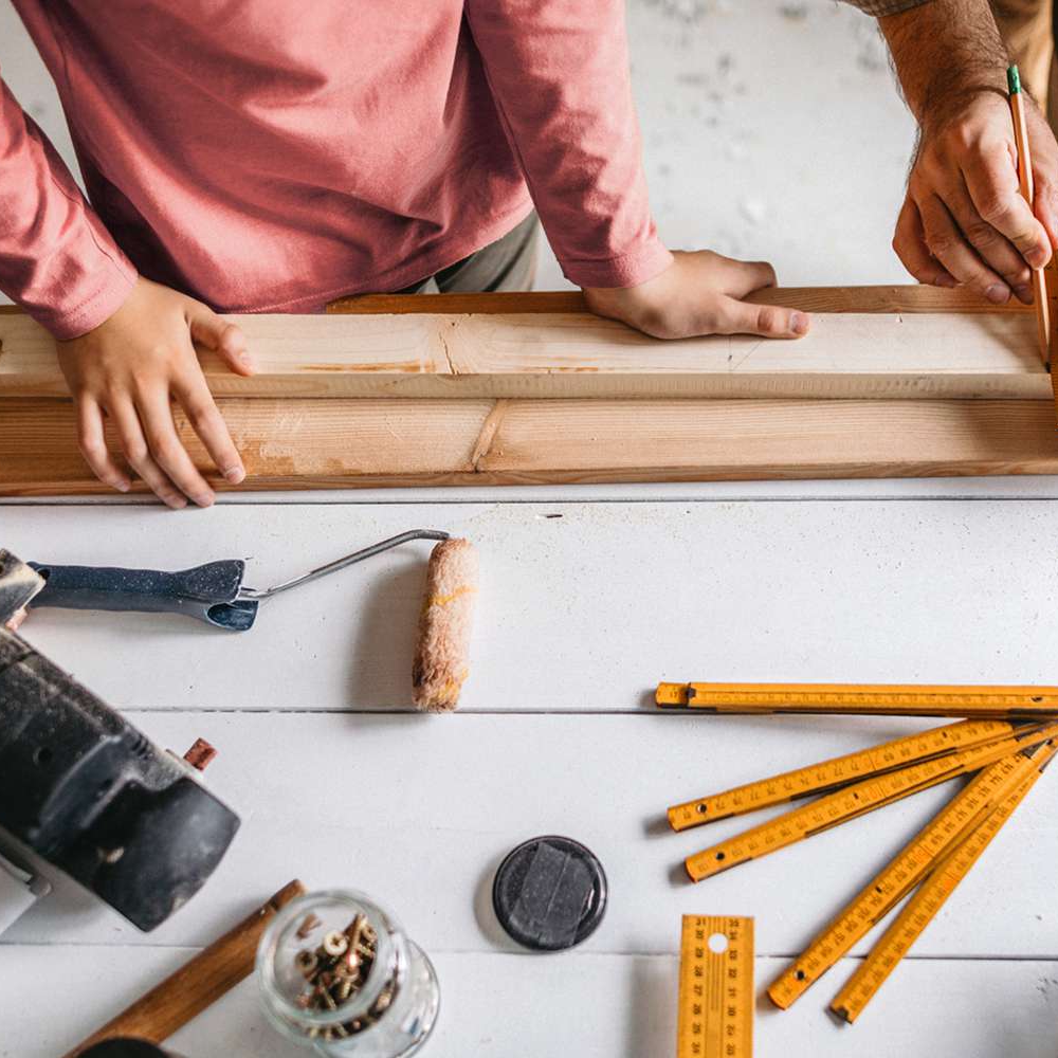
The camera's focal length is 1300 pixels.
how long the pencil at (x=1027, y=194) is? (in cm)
17.8 centimeters.
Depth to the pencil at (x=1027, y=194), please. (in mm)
751 millimeters.
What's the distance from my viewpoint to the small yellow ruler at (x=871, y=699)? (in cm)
65.7 centimeters.
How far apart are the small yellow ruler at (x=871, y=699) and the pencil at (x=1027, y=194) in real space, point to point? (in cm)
31.3 centimeters.
